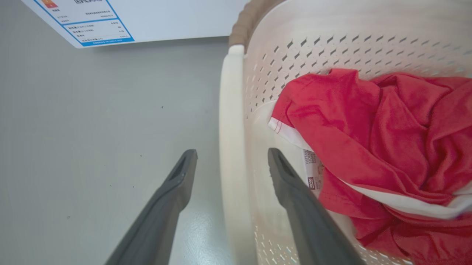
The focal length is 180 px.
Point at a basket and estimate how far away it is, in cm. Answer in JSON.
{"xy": [423, 50], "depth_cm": 18.0}
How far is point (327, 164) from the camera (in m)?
0.204
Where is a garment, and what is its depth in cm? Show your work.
Pixel: (384, 127)
Edge pixels: (370, 80), (370, 247)
Apparent size = 247 - 80 = 167 px
Actual size ≈ 18.7 cm
Distance = focal length * actual size / apparent size = 180 * 18.7 / 167 = 20.2 cm
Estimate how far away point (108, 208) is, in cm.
23.6
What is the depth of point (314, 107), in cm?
21.9
